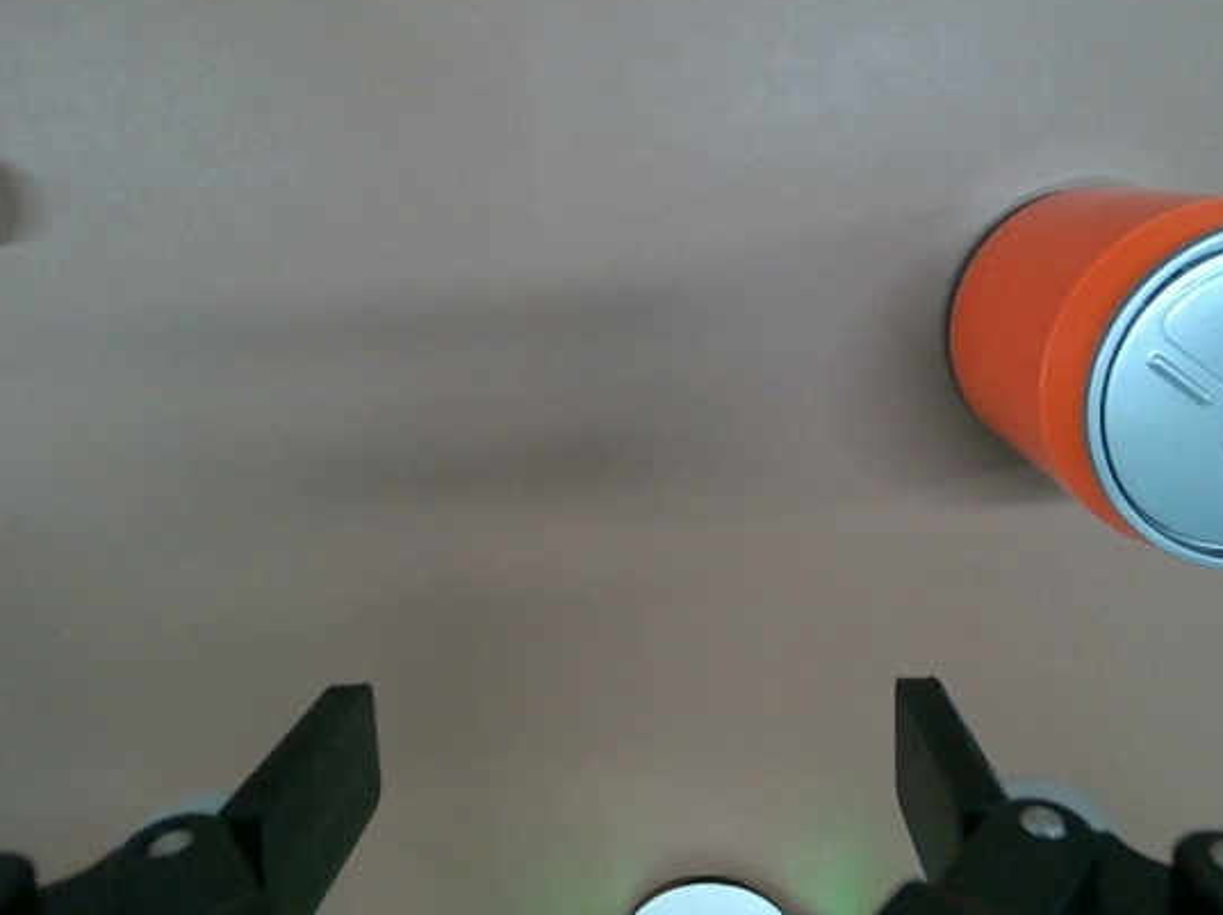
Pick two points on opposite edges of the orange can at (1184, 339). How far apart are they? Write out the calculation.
Actual size: about 17.1 cm
Endpoints: (1184, 194), (1184, 556)
Size in the image = 556 - 194 = 362 px
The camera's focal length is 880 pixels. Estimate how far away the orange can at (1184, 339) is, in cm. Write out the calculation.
Distance from the camera = focal length * actual size / size in the image = 880 * 17.1 / 362 = 41.6 cm
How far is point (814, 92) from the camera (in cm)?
55.7
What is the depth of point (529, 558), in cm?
63.4
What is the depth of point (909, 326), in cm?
59.1
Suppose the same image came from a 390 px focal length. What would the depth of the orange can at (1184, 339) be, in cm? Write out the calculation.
Distance from the camera = focal length * actual size / size in the image = 390 * 17.1 / 362 = 18.4 cm
